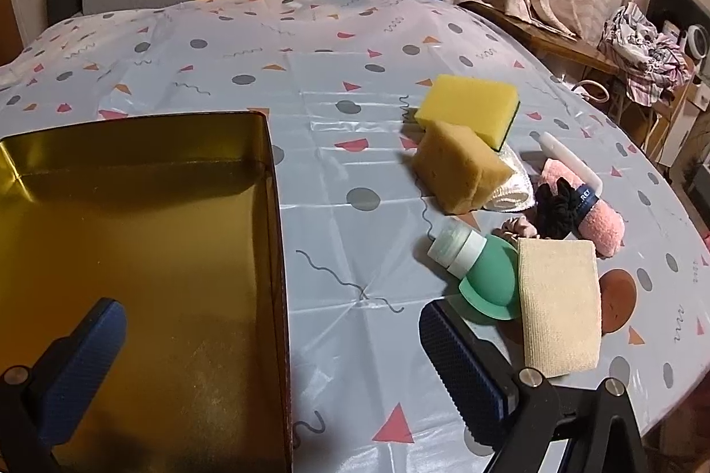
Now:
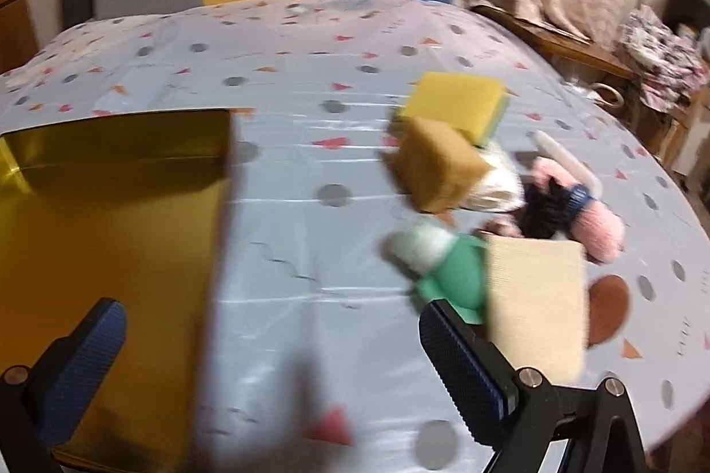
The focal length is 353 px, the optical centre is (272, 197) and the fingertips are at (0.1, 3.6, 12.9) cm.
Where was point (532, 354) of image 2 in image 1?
[559, 344]
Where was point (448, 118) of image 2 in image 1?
[468, 122]
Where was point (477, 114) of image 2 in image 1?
[494, 118]
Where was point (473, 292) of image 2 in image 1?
[505, 290]
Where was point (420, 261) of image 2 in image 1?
[456, 263]
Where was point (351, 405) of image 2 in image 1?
[410, 405]
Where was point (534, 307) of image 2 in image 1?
[559, 302]
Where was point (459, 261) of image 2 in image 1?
[490, 263]
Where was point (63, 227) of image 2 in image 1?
[78, 240]
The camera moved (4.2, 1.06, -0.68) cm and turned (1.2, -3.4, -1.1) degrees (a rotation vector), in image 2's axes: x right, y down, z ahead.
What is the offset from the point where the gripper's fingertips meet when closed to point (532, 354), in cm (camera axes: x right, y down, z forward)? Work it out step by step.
Match in image 1: (559, 344)
Lens distortion: too large to triangulate
Depth: about 14.9 cm
Right of the camera: about 15.3 cm
Down from the camera: about 9.2 cm
Offset = (right, down, depth) - fingertips = (15.3, 9.2, 14.9) - (0.1, 3.6, 12.9) = (15.2, 5.6, 2.0) cm
Between the fingers? no
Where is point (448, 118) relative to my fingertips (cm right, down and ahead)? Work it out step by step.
Match in image 1: (468, 122)
Lens distortion: too large to triangulate
Depth: about 29.7 cm
Right of the camera: about 16.7 cm
Down from the camera: about -7.4 cm
Offset = (right, down, depth) - fingertips = (16.7, -7.4, 29.7) - (0.1, 3.6, 12.9) = (16.6, -11.0, 16.8) cm
Between the fingers? no
